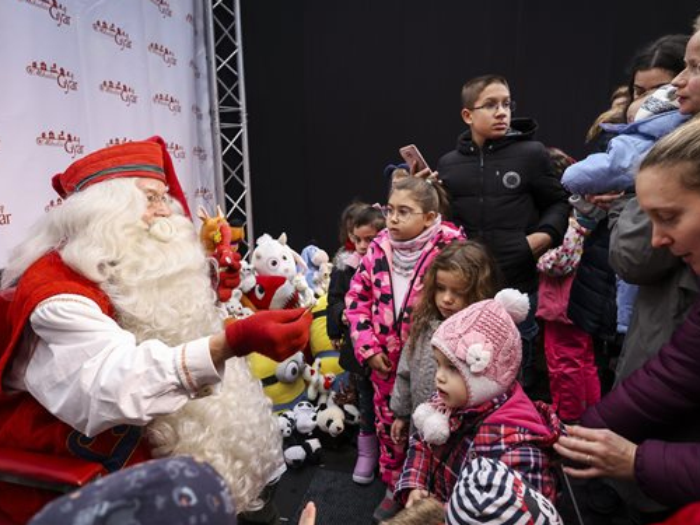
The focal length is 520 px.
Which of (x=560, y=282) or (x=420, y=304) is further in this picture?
(x=560, y=282)

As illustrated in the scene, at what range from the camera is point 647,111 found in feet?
6.13

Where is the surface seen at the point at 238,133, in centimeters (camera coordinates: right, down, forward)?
(-112, -129, 524)

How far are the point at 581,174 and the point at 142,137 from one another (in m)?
3.55

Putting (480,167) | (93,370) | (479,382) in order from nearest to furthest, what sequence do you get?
(93,370)
(479,382)
(480,167)

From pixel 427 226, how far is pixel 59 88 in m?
2.49

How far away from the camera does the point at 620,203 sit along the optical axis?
1.82 metres

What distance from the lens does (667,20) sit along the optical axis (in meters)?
4.97

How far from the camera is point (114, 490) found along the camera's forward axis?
59cm

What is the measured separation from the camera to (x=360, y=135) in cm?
585

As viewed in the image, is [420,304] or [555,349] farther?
[555,349]

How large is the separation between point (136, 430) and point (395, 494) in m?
0.94

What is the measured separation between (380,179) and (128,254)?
174 inches

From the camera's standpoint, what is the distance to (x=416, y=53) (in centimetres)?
553

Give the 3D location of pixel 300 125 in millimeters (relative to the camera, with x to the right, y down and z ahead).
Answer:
(-568, -1566, 5981)

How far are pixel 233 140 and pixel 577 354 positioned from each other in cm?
372

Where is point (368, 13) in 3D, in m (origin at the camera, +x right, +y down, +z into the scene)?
(0.20, -2.62, 5.52)

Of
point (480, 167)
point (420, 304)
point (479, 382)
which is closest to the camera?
point (479, 382)

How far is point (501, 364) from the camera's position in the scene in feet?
5.55

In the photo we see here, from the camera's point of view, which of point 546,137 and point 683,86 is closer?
point 683,86

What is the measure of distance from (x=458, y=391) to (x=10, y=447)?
1369mm

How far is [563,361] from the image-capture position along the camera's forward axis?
10.4 feet

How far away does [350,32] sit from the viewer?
5.62 meters
